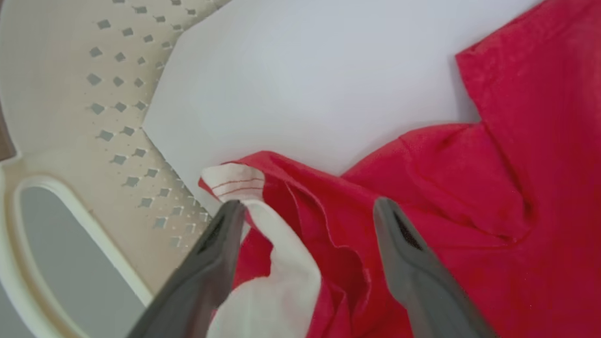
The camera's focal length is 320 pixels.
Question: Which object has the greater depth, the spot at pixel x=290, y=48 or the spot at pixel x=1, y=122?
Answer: the spot at pixel x=290, y=48

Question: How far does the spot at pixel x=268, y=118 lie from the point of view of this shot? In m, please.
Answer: 0.183 metres

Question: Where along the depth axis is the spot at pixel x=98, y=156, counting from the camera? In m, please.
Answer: 0.157 metres

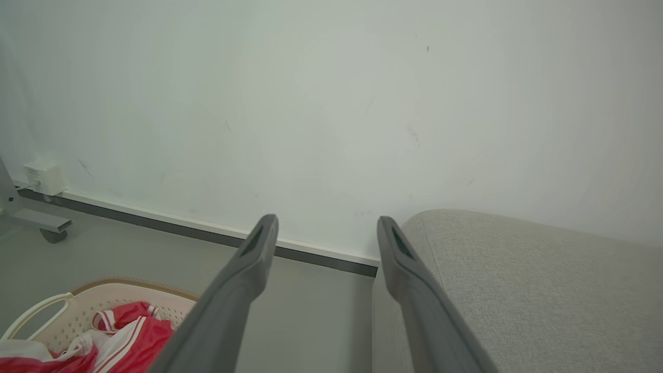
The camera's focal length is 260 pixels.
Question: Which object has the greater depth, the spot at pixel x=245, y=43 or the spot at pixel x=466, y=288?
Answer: the spot at pixel x=245, y=43

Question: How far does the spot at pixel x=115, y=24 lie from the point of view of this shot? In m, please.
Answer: 0.526 metres

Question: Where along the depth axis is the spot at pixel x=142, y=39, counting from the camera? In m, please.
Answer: 0.534 metres

